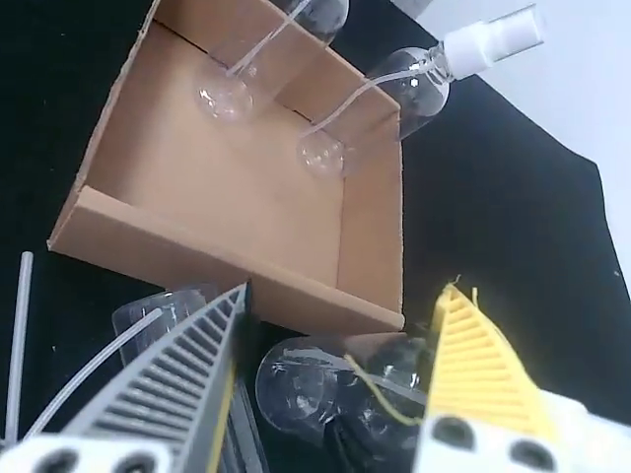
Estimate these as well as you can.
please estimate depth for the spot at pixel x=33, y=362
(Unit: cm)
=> Estimated at 16.7 cm.
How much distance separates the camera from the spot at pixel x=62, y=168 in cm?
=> Roughly 20.0 cm.
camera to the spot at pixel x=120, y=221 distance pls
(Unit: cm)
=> Close to 15.9 cm.
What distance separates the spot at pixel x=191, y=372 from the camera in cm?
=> Roughly 9.5 cm from the viewpoint.
